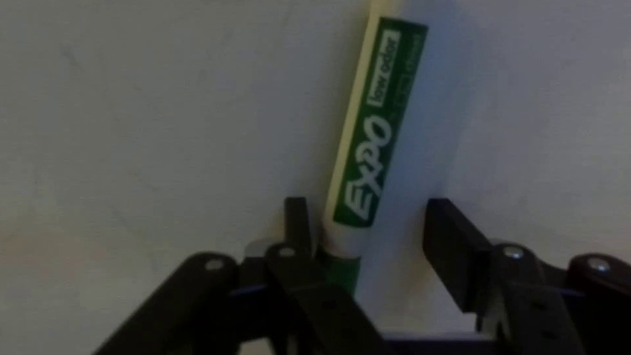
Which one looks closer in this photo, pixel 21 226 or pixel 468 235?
pixel 468 235

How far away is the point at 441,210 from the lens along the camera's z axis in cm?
15.7

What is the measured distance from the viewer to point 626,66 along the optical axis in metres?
0.16

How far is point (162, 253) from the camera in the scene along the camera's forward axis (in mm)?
174

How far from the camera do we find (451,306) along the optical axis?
188mm

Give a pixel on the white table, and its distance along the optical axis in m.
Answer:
(89, 86), 0.154 m

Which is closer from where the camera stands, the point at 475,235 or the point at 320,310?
the point at 320,310

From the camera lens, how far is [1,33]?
0.15 m

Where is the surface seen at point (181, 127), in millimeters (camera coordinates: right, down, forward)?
(-46, -17, 160)

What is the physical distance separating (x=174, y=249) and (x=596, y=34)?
16.1 centimetres

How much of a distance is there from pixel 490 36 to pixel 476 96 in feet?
0.07

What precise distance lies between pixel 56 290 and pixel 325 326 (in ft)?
0.43

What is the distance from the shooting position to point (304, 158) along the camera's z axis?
16.7 cm

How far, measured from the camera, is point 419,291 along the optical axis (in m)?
0.18

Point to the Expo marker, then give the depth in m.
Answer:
(380, 113), 0.152 m

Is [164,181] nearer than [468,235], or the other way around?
[468,235]

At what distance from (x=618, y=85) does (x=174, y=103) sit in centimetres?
14.8

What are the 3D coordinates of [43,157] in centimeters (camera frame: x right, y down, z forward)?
(-9.5, -0.7, 16.0)

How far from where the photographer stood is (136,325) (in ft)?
0.31
